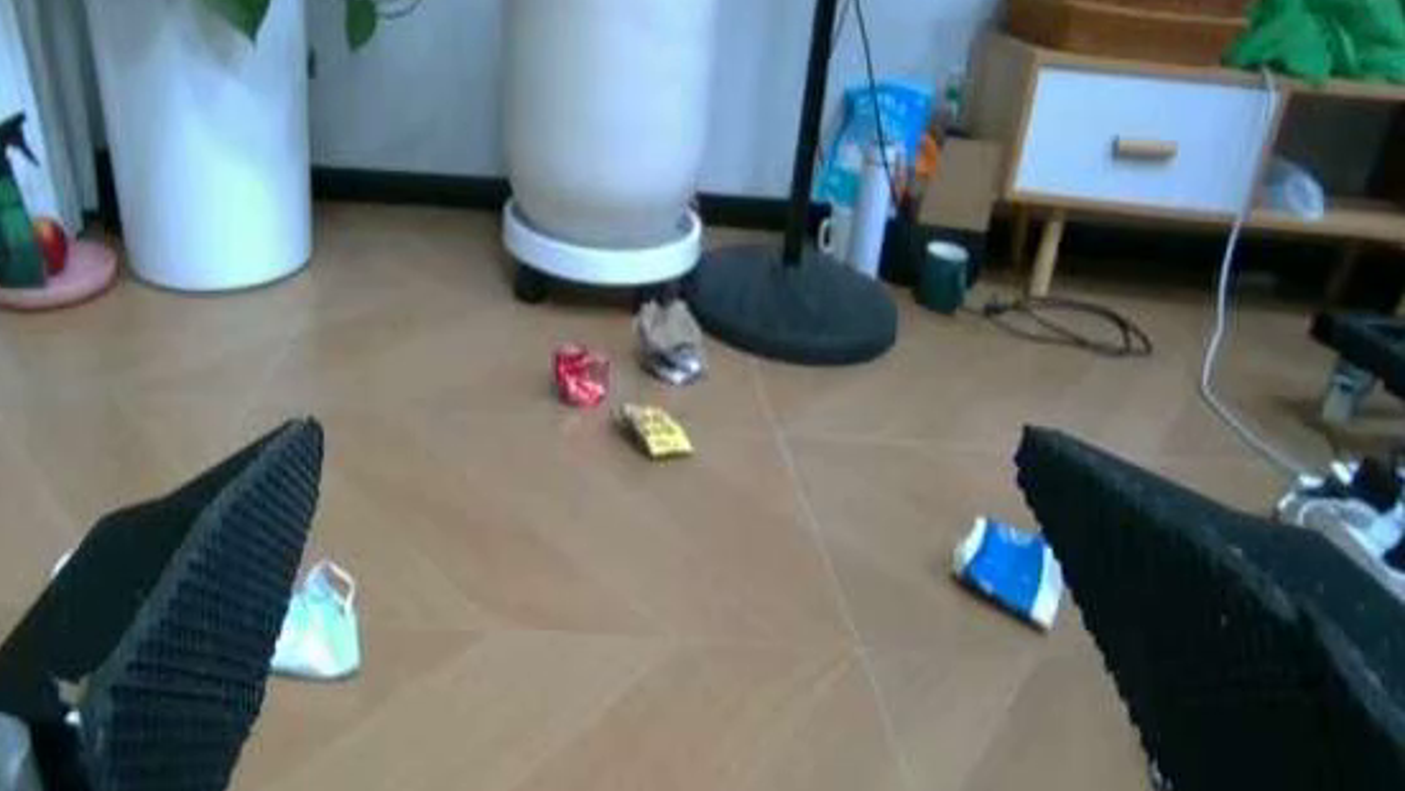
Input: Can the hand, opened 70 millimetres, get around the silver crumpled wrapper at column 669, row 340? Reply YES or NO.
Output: NO
